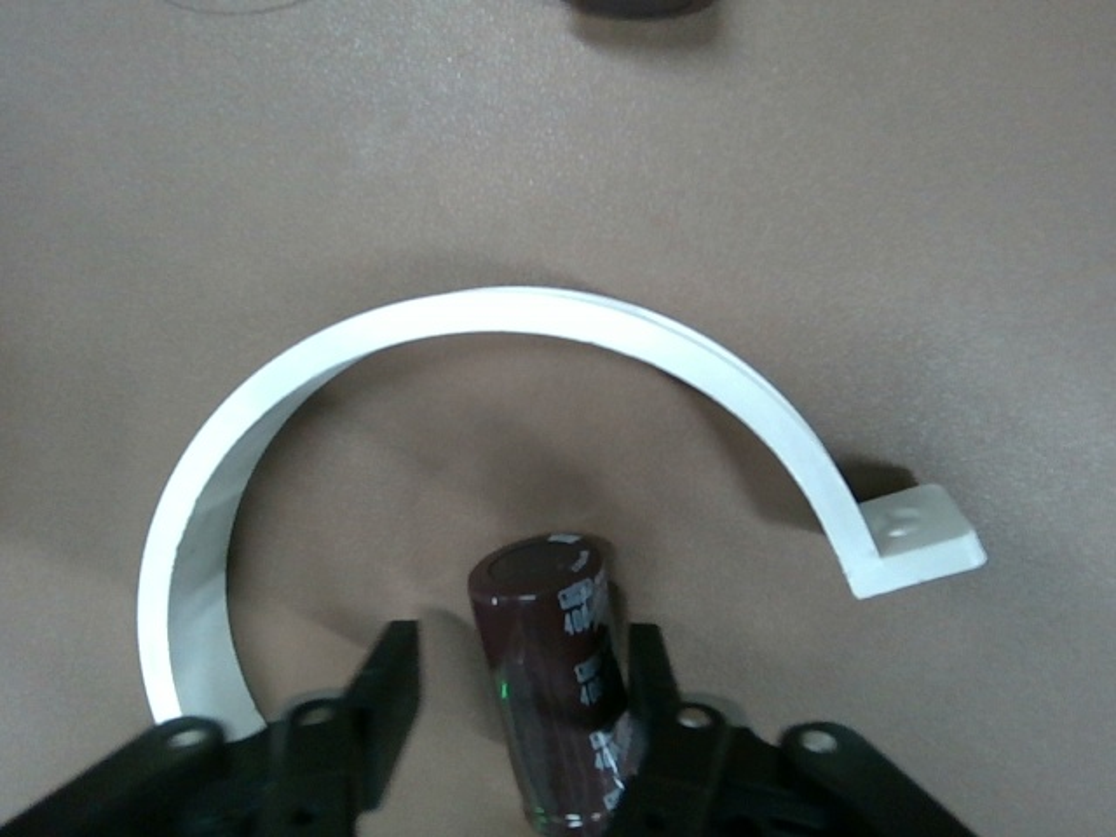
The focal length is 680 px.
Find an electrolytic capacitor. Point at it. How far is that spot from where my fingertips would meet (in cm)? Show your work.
Where the fingertips would meet: pixel (521, 681), depth ≈ 16.4 cm
Electrolytic capacitor: pixel (536, 592), depth ≈ 13.5 cm
Forward = object depth - fingertip depth = 13.5 - 16.4 = -2.9 cm
Right of the fingertips ≈ 0.5 cm
Down from the fingertips ≈ -2.9 cm
Straight-line distance = √(forward² + right² + down²) = √((-2.9)² + 0.5² + (-2.9)²) = 4.1 cm
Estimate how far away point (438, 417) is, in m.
0.152
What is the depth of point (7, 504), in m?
0.164
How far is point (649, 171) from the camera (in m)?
0.136
